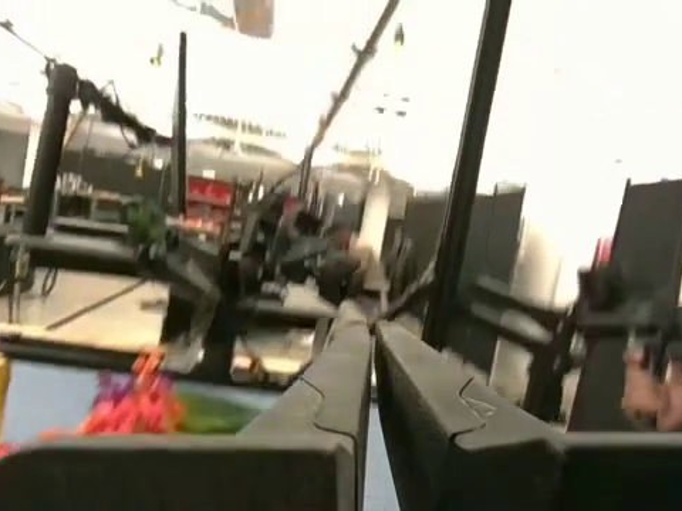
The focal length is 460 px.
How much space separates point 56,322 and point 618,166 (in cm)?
424.5

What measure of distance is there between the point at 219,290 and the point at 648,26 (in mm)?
3687

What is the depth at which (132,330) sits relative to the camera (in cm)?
349.6

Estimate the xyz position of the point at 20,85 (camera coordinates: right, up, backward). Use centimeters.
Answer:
(-292.4, 154.9, -409.9)

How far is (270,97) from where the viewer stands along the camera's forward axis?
4491mm

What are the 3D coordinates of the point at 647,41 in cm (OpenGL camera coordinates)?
(208.3, 145.6, -316.1)

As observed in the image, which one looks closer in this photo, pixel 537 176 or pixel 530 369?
pixel 530 369

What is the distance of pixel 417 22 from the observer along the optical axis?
429.7 centimetres

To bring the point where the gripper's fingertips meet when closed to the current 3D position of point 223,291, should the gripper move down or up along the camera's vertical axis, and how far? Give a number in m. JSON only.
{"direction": "down", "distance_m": 0.037}

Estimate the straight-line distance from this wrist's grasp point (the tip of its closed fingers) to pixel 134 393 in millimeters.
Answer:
507

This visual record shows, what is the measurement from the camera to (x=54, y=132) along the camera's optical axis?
3.267 feet

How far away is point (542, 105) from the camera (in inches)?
156.08

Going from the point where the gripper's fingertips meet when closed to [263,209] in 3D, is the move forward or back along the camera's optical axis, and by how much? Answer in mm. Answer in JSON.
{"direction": "forward", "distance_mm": 573}

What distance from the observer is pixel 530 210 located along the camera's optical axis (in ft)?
13.55

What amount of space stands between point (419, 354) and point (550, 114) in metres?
4.39

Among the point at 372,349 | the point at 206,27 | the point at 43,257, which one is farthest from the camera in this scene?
the point at 206,27

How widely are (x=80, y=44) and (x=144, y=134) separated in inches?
145.28

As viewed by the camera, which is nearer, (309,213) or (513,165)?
(309,213)

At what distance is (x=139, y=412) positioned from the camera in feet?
1.47

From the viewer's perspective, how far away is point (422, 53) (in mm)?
4404

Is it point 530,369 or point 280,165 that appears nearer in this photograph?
point 530,369

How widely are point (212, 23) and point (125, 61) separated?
87.6cm

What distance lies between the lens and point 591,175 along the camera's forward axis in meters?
3.62

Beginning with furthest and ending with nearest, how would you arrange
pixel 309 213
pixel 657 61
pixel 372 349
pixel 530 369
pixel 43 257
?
1. pixel 657 61
2. pixel 43 257
3. pixel 530 369
4. pixel 309 213
5. pixel 372 349

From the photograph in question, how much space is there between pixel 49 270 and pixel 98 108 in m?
0.41

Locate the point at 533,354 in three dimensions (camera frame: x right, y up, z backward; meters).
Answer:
(0.370, -0.190, -0.889)

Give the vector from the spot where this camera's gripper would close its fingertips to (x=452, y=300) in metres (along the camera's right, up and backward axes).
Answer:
(0.181, -0.056, -0.675)
